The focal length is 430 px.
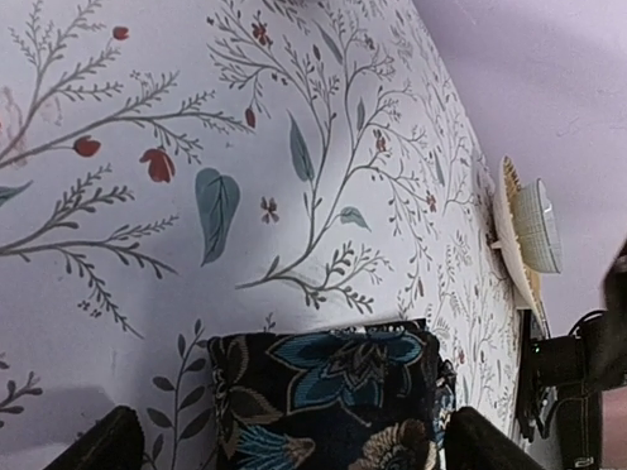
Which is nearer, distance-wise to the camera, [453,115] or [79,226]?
[79,226]

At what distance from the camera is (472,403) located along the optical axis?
0.296m

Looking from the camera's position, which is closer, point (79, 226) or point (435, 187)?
point (79, 226)

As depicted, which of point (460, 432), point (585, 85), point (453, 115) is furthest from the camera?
point (585, 85)

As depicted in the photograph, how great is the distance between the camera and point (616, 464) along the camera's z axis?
678mm

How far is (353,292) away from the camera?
19.5 cm

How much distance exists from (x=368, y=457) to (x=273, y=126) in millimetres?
132

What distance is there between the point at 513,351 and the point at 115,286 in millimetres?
451

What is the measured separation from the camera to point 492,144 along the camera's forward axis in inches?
22.97

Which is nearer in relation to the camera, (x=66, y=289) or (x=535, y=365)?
(x=66, y=289)

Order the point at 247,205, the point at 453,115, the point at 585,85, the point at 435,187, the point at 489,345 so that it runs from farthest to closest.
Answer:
the point at 585,85 → the point at 453,115 → the point at 489,345 → the point at 435,187 → the point at 247,205

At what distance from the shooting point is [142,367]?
0.343ft

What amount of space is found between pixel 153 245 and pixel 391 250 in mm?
148

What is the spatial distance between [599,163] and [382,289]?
0.506 metres

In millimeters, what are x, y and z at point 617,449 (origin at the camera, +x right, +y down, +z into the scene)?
(613, 435, 649)

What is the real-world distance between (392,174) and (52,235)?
0.208m

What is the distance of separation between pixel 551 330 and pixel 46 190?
81.1cm

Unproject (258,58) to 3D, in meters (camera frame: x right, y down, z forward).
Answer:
(-0.024, -0.077, 0.178)

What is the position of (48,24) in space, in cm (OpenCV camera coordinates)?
(-7.7, -6.1, 9.8)

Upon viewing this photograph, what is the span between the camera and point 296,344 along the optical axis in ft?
0.312

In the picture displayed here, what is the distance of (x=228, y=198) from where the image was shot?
0.474ft

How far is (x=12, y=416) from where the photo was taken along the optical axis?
7.3 cm

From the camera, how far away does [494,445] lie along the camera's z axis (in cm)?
7.5
